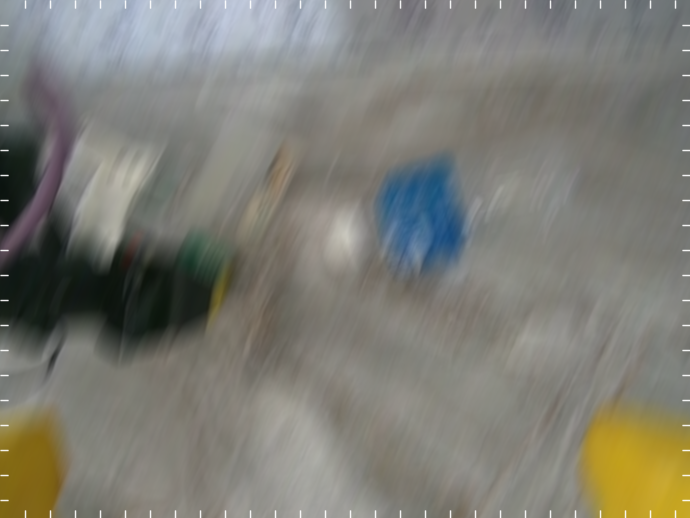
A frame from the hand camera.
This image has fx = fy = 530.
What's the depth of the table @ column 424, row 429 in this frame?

341 mm

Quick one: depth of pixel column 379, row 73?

492 mm

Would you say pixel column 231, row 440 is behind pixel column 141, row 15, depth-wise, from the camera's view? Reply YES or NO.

NO

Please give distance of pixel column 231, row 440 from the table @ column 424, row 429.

135 mm

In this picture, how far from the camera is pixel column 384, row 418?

350 mm

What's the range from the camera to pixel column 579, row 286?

354 mm

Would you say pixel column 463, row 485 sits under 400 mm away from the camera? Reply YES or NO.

YES

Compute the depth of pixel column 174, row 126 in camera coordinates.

539 mm

